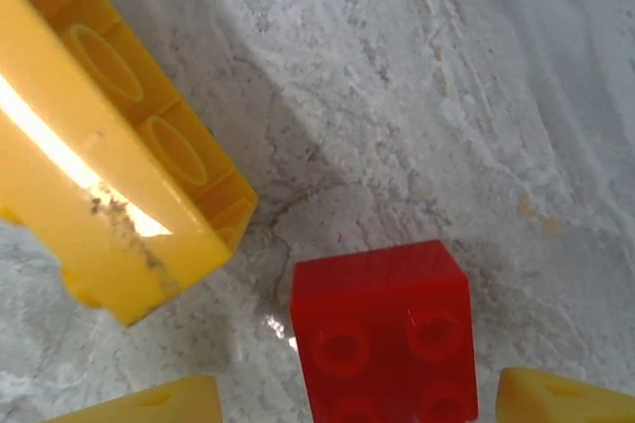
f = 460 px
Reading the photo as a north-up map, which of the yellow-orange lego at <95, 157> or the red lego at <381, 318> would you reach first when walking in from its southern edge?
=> The red lego.
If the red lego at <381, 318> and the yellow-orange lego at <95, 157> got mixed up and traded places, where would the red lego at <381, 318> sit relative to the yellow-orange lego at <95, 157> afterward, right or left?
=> Left.
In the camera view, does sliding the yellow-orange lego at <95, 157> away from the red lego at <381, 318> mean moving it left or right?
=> Left.
